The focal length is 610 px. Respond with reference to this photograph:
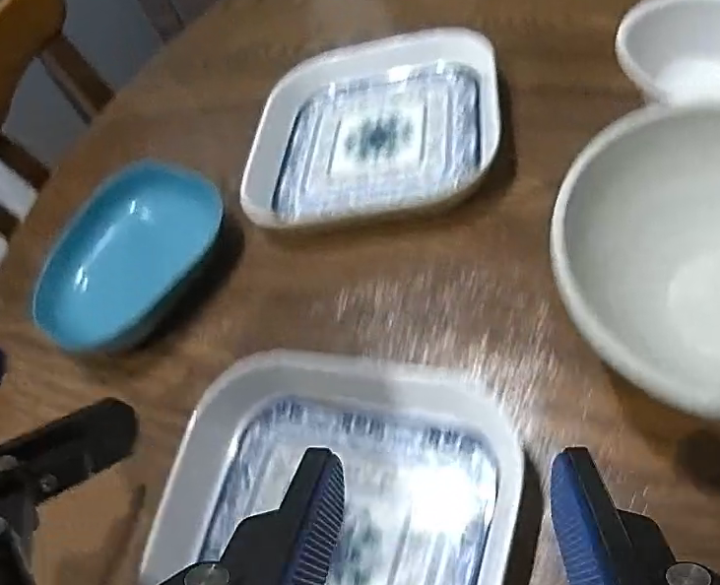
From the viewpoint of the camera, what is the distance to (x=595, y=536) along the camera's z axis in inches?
3.36

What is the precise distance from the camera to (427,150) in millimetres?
329

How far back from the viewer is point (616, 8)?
36.0 cm

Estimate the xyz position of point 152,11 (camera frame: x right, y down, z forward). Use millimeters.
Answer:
(-447, -576, 1113)

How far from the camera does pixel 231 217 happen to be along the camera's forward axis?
361 mm

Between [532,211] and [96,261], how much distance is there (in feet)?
0.916

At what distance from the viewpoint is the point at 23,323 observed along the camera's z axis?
387 millimetres

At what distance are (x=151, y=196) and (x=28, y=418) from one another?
0.533ft

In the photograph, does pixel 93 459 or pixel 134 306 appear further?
pixel 134 306

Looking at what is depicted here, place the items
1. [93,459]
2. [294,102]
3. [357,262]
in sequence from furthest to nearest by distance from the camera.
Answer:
1. [294,102]
2. [357,262]
3. [93,459]

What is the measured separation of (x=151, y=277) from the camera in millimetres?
353

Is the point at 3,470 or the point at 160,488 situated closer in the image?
the point at 3,470

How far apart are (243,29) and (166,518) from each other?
43.8 centimetres

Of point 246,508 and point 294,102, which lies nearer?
point 246,508

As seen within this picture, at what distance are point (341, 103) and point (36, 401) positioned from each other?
270 mm

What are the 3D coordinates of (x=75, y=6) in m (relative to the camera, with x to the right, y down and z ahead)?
(-0.631, -0.605, 1.098)

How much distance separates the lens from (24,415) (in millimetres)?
335

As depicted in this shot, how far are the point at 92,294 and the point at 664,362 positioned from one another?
12.98 inches

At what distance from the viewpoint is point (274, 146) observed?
36.8cm

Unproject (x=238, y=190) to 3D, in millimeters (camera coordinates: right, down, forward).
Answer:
(-77, -64, 374)

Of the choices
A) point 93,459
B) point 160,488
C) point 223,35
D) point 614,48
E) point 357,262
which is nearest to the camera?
point 93,459

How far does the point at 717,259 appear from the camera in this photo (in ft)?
0.740

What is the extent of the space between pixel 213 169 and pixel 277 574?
0.348 meters
